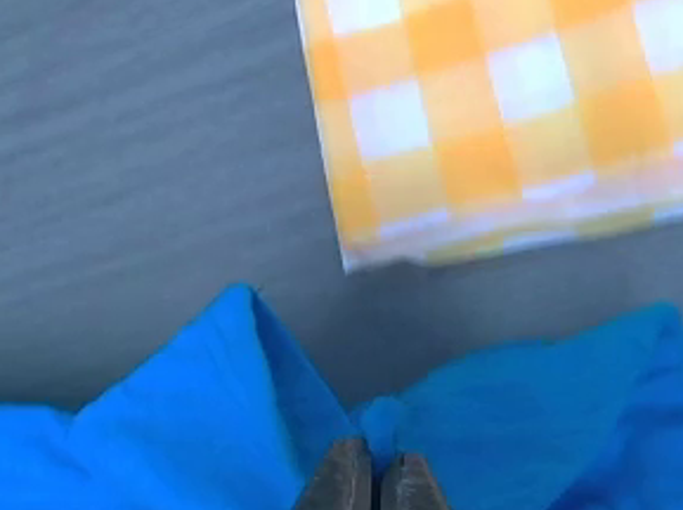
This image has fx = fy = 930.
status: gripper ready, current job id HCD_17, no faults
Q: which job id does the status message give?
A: HCD_17
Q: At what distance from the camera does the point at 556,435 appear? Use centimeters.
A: Approximately 28.3 cm.
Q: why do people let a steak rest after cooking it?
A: resting lets the juices settle back into the meat so fewer run out when you cut it.
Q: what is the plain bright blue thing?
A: it's a piece of crumpled blue fabric.
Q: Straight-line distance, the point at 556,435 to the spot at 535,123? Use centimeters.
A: Approximately 11.1 cm.
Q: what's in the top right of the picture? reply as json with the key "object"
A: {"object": "checked cloth"}
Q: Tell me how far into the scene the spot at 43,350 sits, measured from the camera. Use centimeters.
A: Approximately 39.4 cm.
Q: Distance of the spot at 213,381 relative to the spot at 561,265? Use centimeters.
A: Approximately 12.6 cm.
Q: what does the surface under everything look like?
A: it's a dark grey surface with a faint streaky grain.
